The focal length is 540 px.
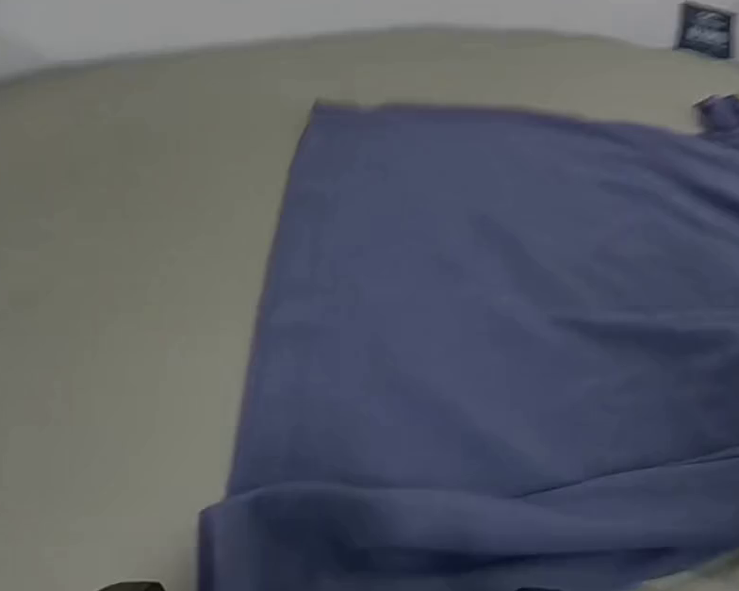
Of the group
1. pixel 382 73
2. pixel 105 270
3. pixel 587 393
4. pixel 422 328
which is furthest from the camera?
pixel 382 73

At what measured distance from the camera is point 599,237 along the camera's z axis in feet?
1.033

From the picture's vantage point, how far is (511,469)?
190 millimetres

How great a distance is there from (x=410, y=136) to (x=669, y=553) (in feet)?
1.136

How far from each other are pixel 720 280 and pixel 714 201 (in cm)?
11.1

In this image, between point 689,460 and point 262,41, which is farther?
point 262,41

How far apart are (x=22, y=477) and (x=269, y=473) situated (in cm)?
10.5

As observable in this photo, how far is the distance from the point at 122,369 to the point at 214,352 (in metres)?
0.045

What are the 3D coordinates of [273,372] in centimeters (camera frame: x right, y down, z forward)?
(-4.1, 3.3, 22.7)

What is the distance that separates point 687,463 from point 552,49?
2.569ft

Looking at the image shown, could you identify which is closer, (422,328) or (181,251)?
(422,328)

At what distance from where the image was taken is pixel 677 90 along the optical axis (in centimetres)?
65.4

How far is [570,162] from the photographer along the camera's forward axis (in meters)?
0.390

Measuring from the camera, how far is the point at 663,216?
13.34 inches

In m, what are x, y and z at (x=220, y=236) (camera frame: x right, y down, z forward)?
(-0.089, -0.037, 0.314)

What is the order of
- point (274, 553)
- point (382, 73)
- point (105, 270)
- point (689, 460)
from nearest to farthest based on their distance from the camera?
point (274, 553), point (689, 460), point (105, 270), point (382, 73)

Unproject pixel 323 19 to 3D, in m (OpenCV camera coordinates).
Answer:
(-0.085, -0.564, 1.001)

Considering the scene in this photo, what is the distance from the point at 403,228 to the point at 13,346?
22.8 cm

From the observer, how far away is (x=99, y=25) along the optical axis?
0.935 meters

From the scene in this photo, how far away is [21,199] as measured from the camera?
0.371 meters

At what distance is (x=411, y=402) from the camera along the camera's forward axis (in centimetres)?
21.5

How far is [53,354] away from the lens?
234 millimetres

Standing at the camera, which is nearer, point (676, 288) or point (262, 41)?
point (676, 288)
